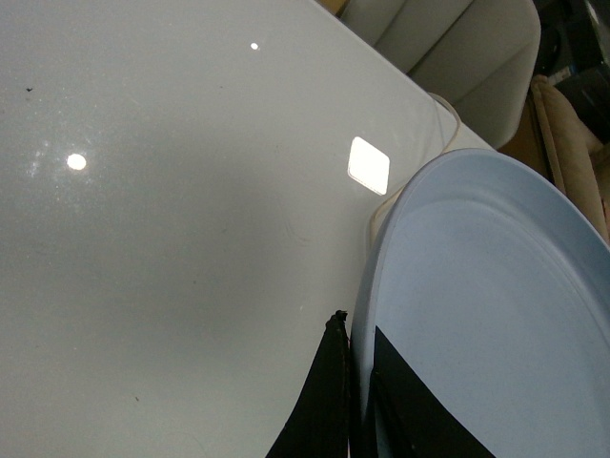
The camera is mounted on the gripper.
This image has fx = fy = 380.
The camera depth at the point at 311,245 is 412 mm.
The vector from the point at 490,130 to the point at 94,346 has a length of 839 mm.
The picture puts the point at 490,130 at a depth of 822 mm.
